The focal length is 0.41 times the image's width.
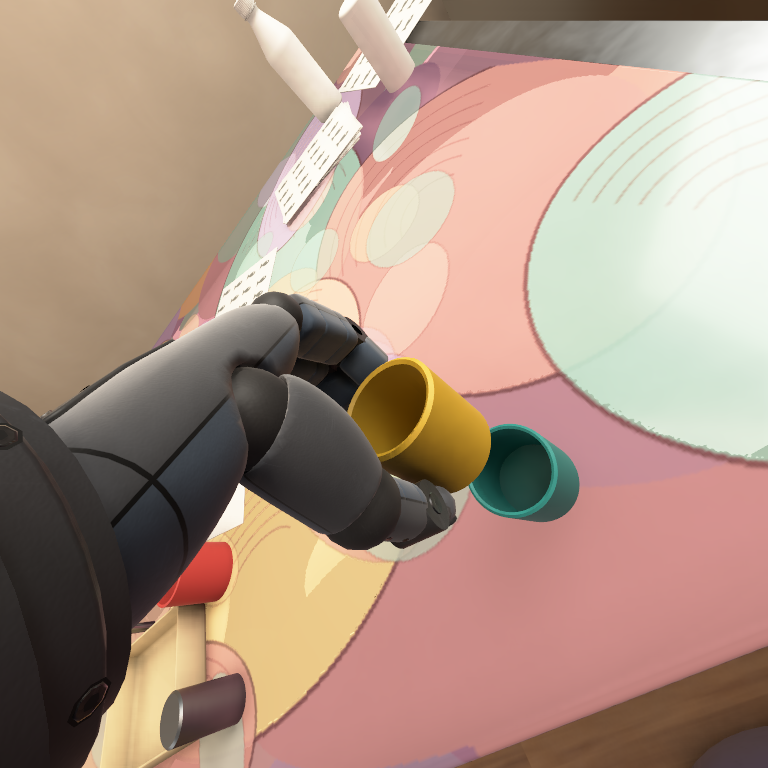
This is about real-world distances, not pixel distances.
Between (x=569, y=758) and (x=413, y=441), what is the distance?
3.319 ft

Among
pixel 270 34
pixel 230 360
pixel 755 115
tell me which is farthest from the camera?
pixel 270 34

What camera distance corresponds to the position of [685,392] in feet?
0.651

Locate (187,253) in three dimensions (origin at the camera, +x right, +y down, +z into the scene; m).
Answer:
(-0.769, -0.511, 1.332)

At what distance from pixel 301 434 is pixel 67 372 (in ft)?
6.456

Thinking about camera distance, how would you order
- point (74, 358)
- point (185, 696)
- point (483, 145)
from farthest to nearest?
point (74, 358)
point (483, 145)
point (185, 696)

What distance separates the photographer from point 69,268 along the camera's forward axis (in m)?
1.230

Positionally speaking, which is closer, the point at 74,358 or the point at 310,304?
the point at 310,304

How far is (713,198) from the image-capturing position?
222 mm

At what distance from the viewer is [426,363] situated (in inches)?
13.07

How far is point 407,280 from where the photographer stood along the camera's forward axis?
1.286 ft

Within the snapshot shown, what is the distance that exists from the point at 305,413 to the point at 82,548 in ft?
0.134

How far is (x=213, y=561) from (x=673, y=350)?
493 mm

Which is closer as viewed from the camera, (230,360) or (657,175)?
(230,360)

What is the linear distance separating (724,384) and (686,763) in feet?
2.791

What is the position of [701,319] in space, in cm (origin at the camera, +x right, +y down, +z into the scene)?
(19.1, -3.9, 20.5)

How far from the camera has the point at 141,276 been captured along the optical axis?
1330 millimetres

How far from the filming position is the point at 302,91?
687 mm

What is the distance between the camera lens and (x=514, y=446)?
0.242 metres

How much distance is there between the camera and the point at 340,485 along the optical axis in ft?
0.253

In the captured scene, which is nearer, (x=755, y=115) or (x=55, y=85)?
(x=755, y=115)

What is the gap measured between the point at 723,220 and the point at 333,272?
416 mm

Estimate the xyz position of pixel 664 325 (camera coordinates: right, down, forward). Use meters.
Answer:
(0.178, -0.037, 0.216)
